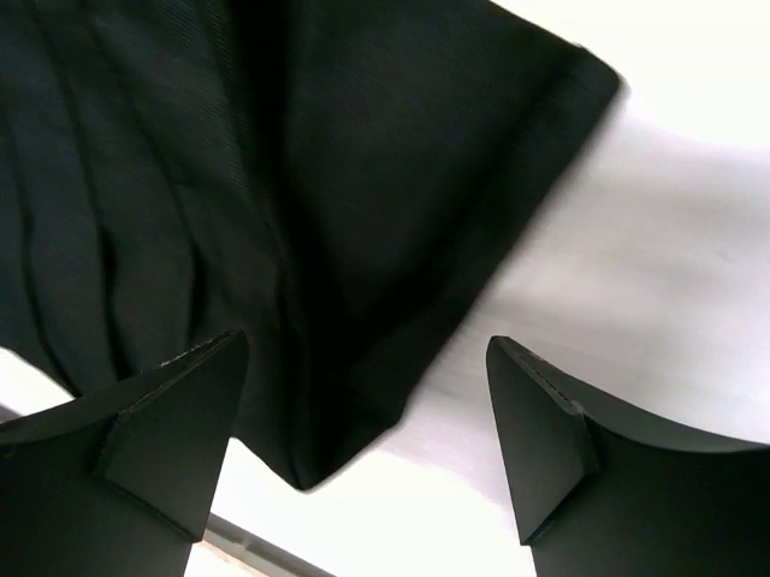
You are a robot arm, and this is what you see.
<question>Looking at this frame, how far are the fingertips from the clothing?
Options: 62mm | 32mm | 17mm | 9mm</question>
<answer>62mm</answer>
